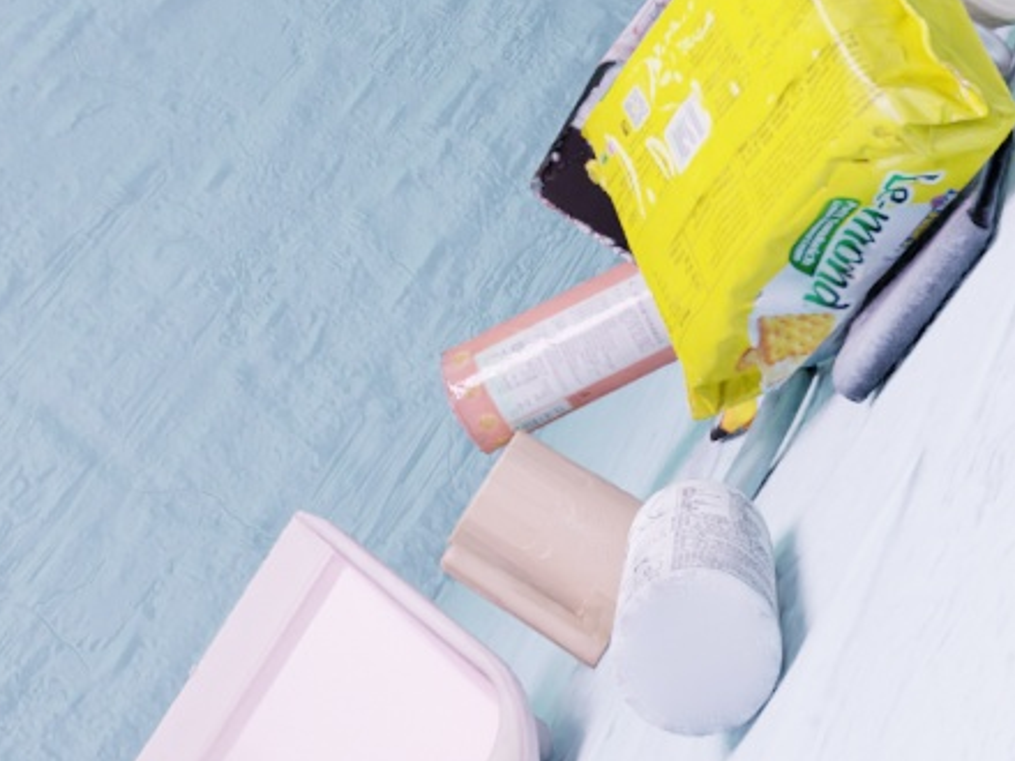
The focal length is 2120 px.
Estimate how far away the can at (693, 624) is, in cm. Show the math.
Endpoints: (691, 480), (691, 737)
Actual size ≈ 9.4 cm
Size in pixels = 737 - 480 = 257 px
Depth = focal length × actual size / size in pixels = 2120 × 9.4 / 257 = 77.5 cm
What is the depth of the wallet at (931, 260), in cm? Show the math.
Endpoints: (1014, 142), (832, 380)
Actual size ≈ 12.6 cm
Size in pixels = √((1014 - 832)² + (380 - 142)²) = 300 px
Depth = focal length × actual size / size in pixels = 2120 × 12.6 / 300 = 89.0 cm
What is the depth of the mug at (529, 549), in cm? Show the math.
Endpoints: (454, 526), (614, 624)
Actual size ≈ 10.7 cm
Size in pixels = √((614 - 454)² + (624 - 526)²) = 188 px
Depth = focal length × actual size / size in pixels = 2120 × 10.7 / 188 = 120.7 cm
